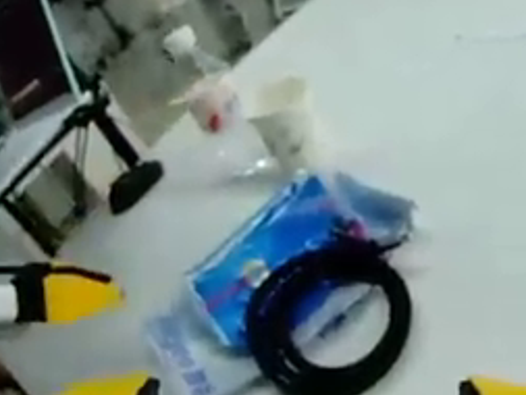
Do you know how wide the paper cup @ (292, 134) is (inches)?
2.0
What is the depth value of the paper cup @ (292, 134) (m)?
0.405
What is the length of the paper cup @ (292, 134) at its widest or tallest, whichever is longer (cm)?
9.3
